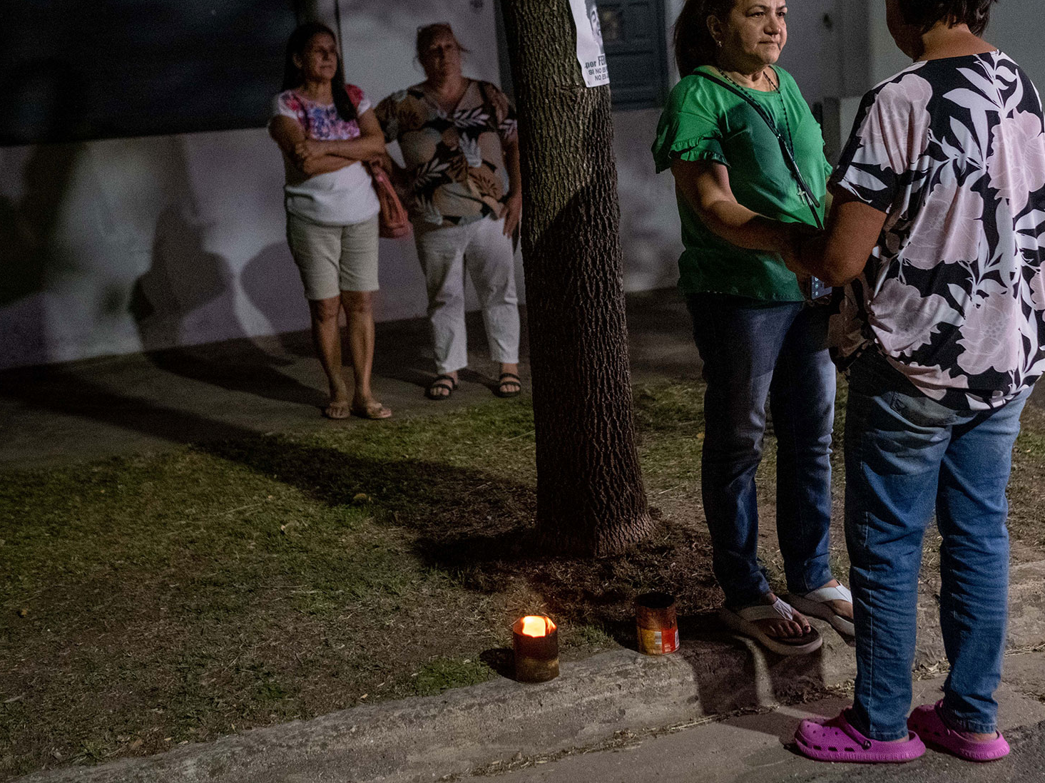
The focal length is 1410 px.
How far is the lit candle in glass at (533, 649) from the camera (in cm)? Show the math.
Edge pixels: (535, 615), (535, 682)
True span ≈ 18.3 cm
Span in pixels = 682 - 615 = 67 px
Distance from the camera = focal length · true span / span in pixels = 1410 · 18.3 / 67 = 385.1 cm
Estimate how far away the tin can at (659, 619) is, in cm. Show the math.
Edge pixels: (654, 591), (659, 654)
True span ≈ 18.0 cm
Span in pixels = √((659 - 654)² + (654 - 591)²) = 63 px
Distance from the camera = focal length · true span / span in pixels = 1410 · 18.0 / 63 = 402.9 cm
